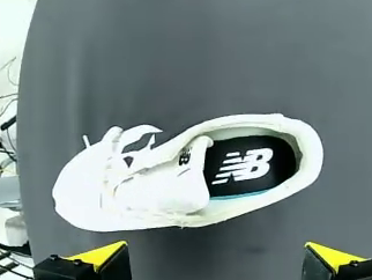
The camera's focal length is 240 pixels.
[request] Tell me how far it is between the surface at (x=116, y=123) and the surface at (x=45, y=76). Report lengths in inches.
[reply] 6.1 in.
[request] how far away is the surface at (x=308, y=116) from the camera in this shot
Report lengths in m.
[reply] 0.254 m.
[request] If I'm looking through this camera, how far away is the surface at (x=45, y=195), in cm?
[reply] 31.1 cm.
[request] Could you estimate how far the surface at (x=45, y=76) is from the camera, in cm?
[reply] 32.2 cm.
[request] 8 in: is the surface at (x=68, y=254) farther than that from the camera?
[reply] Yes.
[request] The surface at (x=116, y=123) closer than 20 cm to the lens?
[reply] No.
